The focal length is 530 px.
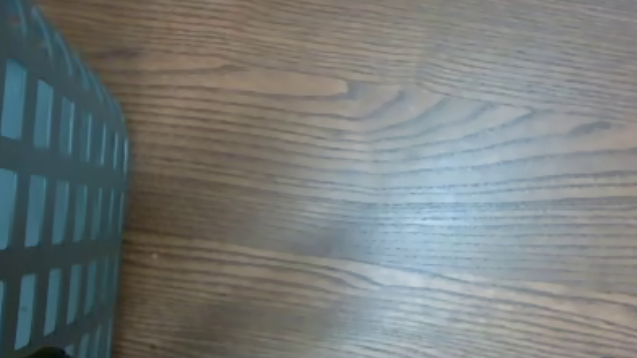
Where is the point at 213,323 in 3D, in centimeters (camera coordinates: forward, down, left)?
(34.8, 9.6, 7.0)

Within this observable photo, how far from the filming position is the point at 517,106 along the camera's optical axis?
36.5 centimetres

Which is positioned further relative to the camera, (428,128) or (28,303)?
(428,128)

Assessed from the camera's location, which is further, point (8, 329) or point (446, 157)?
point (446, 157)

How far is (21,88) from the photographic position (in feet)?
0.606

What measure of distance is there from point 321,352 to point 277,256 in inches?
2.76

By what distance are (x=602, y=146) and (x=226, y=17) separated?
0.909ft

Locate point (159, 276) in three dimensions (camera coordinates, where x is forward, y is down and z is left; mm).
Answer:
(351, 65, 105)

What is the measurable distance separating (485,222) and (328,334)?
0.131 meters

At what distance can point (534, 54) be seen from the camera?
14.51 inches

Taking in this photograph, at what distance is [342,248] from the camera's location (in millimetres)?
354

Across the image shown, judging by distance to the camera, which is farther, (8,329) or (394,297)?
(394,297)

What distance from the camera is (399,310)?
351mm

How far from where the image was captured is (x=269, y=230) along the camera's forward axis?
35.5 cm

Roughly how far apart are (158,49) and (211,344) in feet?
0.665

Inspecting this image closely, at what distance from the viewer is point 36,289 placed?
7.96 inches

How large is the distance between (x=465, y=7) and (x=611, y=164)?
15.0 centimetres

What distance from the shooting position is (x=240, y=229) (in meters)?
0.354

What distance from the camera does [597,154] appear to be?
363mm

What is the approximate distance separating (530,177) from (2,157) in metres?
0.313

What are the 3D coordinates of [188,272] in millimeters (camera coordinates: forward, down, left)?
(351, 63, 86)
